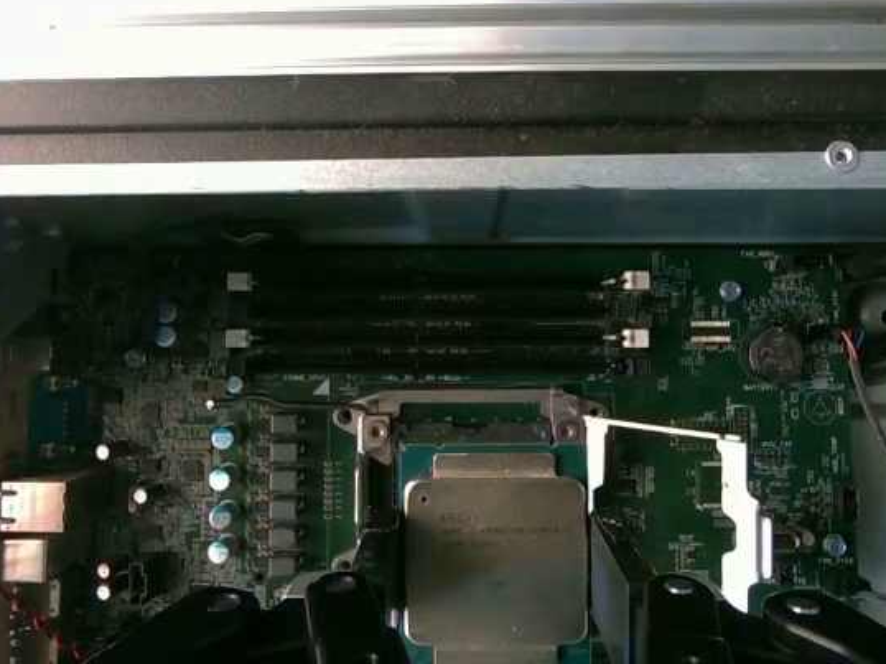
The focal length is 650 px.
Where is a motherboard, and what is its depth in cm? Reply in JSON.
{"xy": [251, 401], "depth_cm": 24.6}
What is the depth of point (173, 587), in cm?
24.2
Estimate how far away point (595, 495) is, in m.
0.24
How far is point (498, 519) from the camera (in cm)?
14.3
